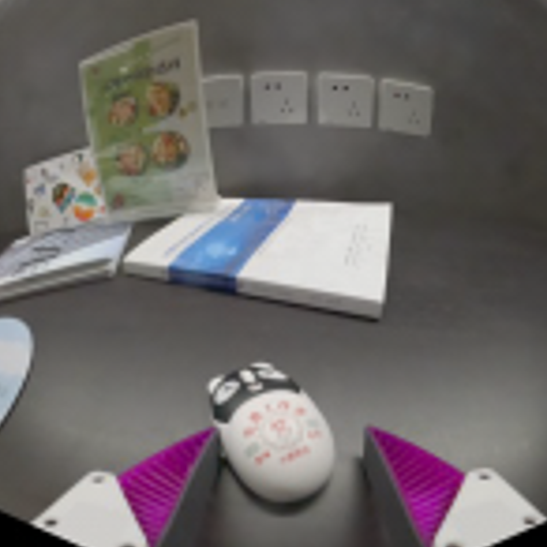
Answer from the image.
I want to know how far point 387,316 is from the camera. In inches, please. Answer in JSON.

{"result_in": 11.7}

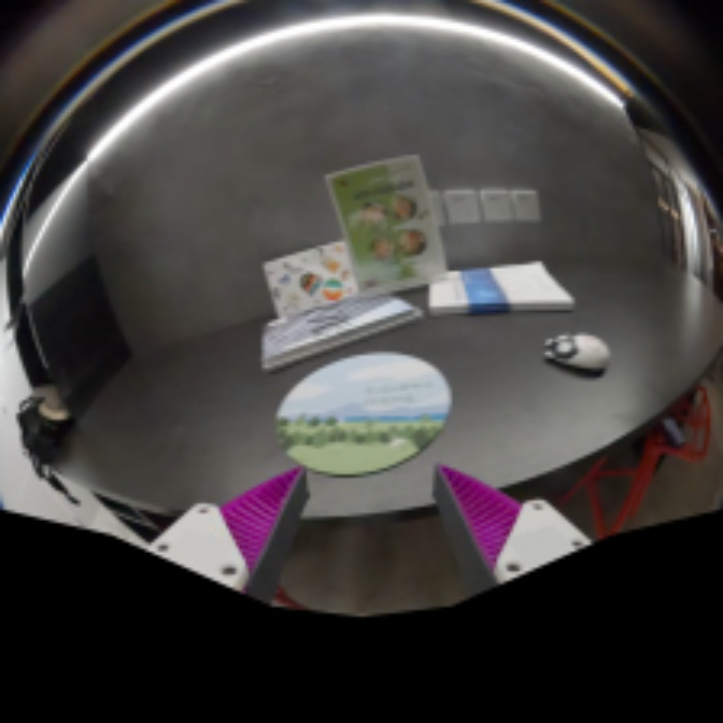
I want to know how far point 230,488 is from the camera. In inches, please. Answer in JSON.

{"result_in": 10.4}

